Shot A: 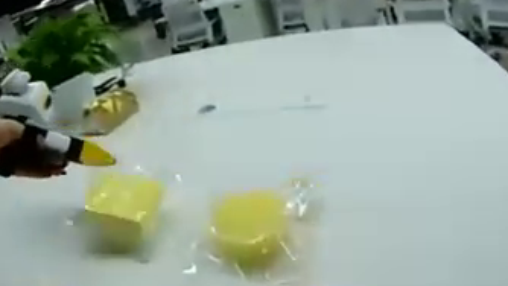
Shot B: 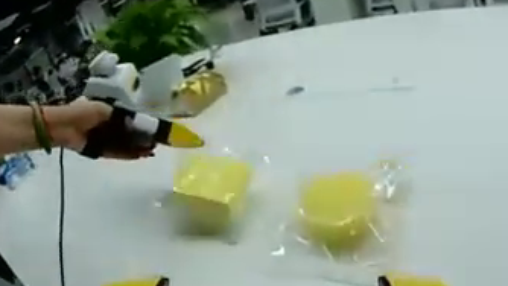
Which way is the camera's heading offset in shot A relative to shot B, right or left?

right

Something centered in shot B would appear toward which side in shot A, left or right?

left

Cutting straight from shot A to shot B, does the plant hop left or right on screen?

right

